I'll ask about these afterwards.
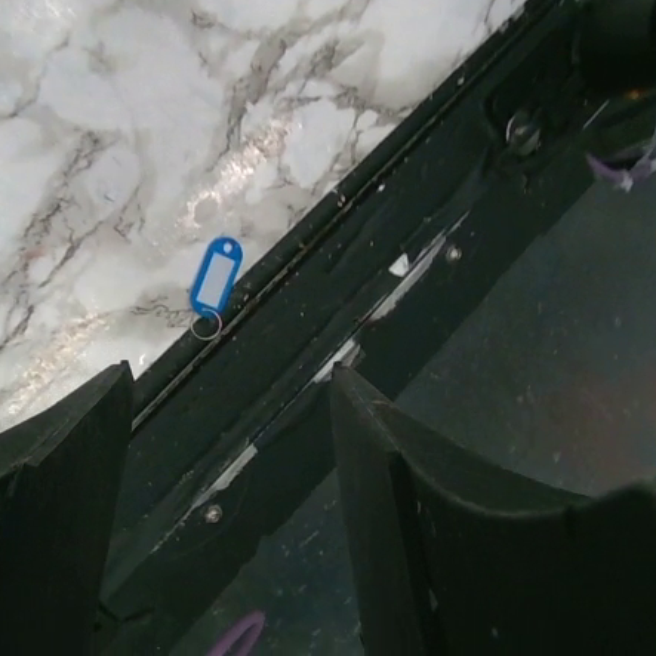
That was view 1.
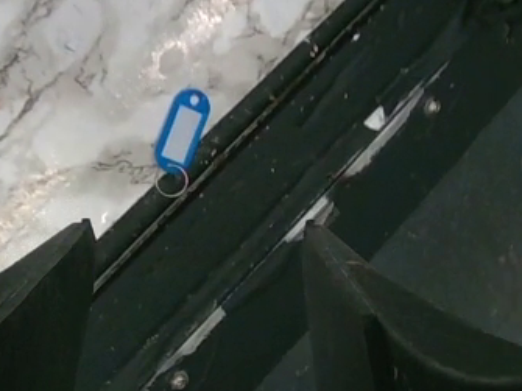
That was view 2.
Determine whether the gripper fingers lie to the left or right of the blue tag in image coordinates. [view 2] right
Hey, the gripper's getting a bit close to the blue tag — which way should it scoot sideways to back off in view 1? right
